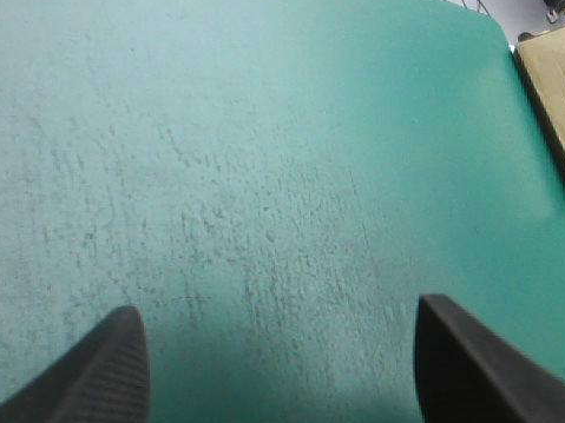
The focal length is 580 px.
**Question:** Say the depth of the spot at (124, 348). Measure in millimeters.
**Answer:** 105 mm

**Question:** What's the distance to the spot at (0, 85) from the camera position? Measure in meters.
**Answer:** 0.369 m

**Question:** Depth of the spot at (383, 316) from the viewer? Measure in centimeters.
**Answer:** 51.8 cm

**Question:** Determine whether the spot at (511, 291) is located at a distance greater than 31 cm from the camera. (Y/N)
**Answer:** Y

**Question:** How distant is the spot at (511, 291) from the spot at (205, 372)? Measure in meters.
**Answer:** 0.420 m

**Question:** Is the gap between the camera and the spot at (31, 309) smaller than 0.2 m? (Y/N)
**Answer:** N

